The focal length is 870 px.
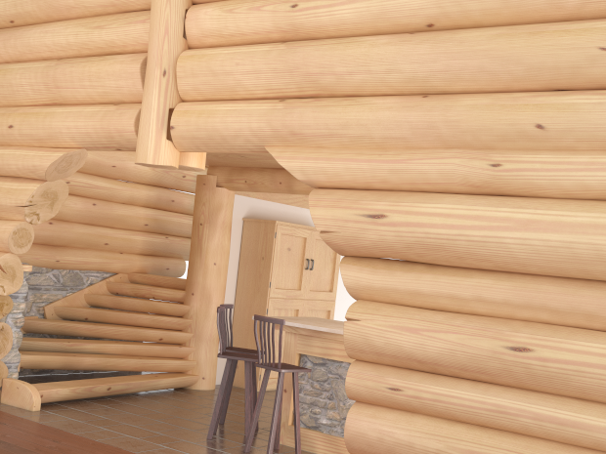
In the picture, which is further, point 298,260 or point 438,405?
point 298,260

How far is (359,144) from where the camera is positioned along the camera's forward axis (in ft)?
21.9

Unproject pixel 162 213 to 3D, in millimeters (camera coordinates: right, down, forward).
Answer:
(-2082, -203, 12783)

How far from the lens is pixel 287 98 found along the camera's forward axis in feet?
23.7

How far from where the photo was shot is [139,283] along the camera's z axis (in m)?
12.3

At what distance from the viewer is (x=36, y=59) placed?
29.8ft

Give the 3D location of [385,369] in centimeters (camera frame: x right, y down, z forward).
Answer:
(60, 105, 636)

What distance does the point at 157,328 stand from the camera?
1171cm

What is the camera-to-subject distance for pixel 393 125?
6.45 m

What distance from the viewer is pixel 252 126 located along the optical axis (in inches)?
283

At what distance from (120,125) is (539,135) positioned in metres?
3.94

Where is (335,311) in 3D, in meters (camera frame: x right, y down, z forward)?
(0.55, 1.44, 14.71)

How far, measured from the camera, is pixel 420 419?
6.14m

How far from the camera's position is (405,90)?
6.56m

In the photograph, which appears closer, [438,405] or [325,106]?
[438,405]

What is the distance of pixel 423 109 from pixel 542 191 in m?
1.05

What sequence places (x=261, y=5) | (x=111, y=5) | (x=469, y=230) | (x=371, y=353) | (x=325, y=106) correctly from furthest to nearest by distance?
1. (x=111, y=5)
2. (x=261, y=5)
3. (x=325, y=106)
4. (x=371, y=353)
5. (x=469, y=230)

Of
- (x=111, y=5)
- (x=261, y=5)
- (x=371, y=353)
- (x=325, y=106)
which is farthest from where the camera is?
(x=111, y=5)

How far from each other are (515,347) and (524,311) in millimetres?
277

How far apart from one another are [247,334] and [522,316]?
22.1 feet

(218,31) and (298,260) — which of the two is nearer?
(218,31)

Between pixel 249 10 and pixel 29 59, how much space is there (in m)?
3.02

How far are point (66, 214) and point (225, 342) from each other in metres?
3.56
